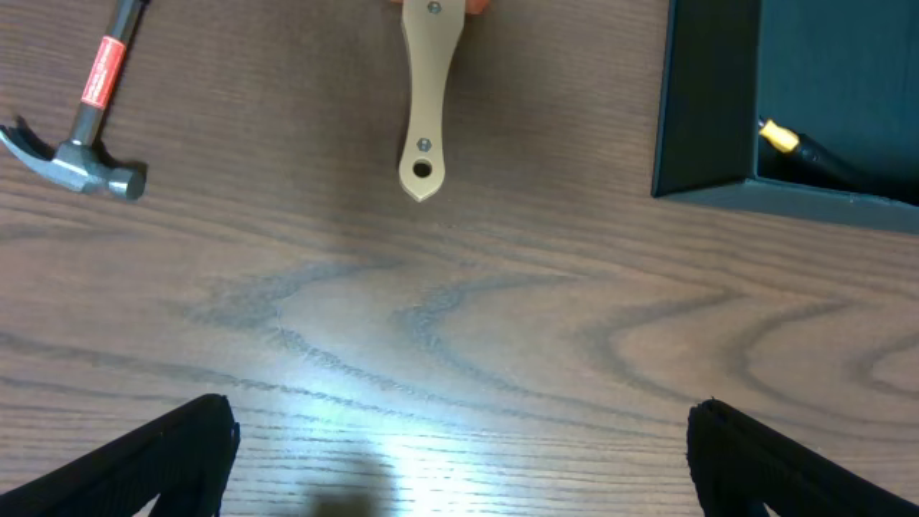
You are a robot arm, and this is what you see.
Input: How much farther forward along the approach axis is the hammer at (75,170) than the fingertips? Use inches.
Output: 6.0 inches
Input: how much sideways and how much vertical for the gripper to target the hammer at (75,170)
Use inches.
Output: Left: 7.5 inches and up: 0.5 inches
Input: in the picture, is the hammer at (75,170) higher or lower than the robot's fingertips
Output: Higher
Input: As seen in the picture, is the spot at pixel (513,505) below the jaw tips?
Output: Yes
